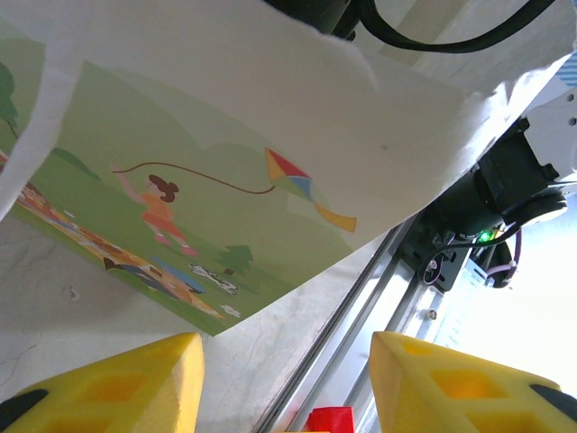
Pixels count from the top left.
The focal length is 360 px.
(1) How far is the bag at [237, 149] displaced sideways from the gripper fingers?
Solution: 1.2 centimetres left
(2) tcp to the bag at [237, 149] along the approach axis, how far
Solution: 1.4 centimetres
